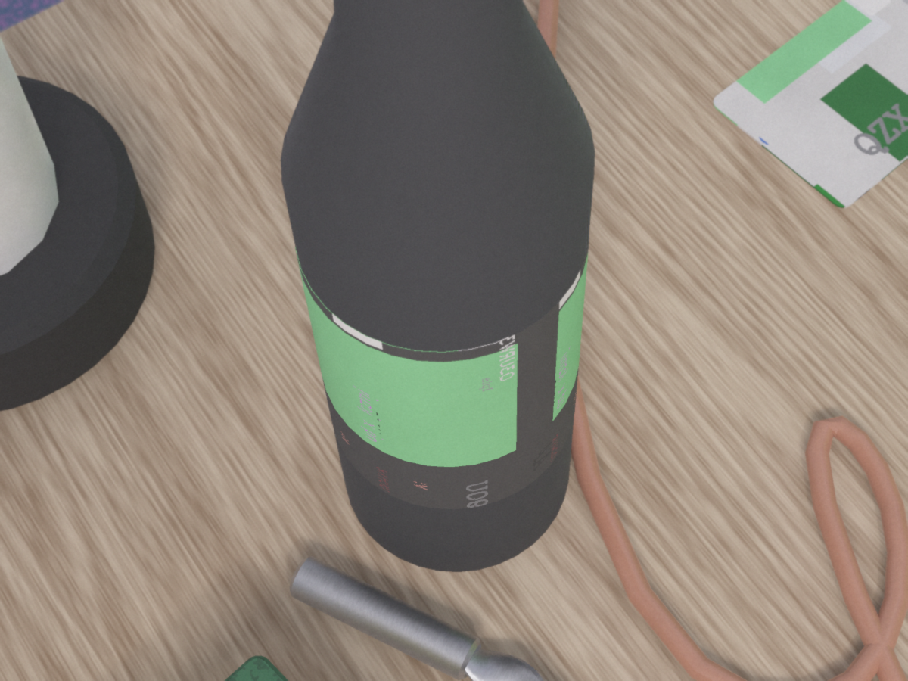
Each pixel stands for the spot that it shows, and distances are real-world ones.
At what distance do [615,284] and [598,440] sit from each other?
4.9 cm

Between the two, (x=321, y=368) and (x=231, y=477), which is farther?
(x=231, y=477)

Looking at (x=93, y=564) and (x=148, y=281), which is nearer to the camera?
(x=93, y=564)

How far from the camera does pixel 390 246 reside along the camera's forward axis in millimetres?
280

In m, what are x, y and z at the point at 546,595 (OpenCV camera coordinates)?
(0.024, 0.065, 0.401)

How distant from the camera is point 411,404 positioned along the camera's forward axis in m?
0.326

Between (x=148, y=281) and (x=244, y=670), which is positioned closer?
(x=244, y=670)

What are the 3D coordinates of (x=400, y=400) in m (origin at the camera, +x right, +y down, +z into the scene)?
(-0.011, 0.012, 0.325)

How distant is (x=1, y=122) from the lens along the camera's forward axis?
380 mm

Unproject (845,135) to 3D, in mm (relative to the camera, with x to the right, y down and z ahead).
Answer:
(117, -61, 469)

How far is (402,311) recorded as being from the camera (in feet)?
0.963

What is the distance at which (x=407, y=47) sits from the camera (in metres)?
0.250

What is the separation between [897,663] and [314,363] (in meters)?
0.172

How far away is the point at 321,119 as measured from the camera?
27.5 centimetres

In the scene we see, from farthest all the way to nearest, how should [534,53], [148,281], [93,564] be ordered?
1. [148,281]
2. [93,564]
3. [534,53]

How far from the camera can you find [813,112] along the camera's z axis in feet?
1.555

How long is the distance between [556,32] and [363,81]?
237 millimetres

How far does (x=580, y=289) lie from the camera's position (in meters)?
0.322

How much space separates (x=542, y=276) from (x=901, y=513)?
0.513 feet

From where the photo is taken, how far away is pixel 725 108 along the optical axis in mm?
476

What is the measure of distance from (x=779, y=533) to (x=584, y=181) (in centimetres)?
15.2

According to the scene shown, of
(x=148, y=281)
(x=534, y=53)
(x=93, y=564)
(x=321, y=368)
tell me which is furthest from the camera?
(x=148, y=281)

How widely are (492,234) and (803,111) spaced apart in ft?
0.735
